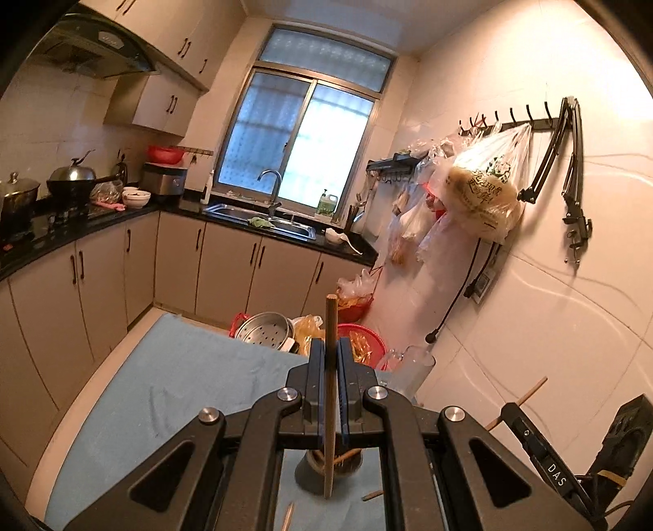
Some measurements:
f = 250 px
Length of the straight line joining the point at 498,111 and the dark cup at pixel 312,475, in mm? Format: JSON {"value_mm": 1109}
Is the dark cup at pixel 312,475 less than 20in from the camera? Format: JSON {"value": true}
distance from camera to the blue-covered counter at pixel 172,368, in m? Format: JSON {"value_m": 0.419}
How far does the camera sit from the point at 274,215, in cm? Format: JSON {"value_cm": 181.3}
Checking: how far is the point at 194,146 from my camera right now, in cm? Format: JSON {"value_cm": 159.7}
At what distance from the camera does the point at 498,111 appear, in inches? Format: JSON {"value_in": 22.4}
